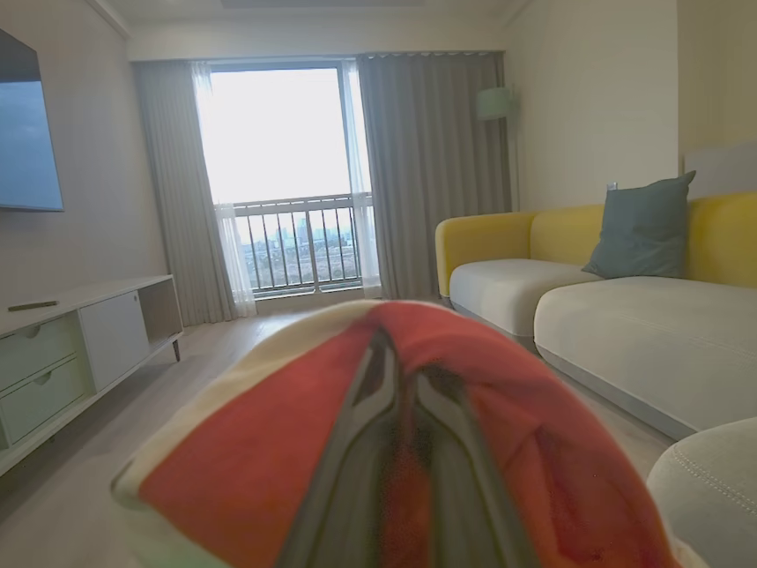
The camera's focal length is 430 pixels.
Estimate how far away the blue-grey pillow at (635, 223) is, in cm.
192.2
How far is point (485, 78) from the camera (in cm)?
380.5
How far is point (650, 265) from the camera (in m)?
1.72
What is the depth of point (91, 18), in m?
2.53
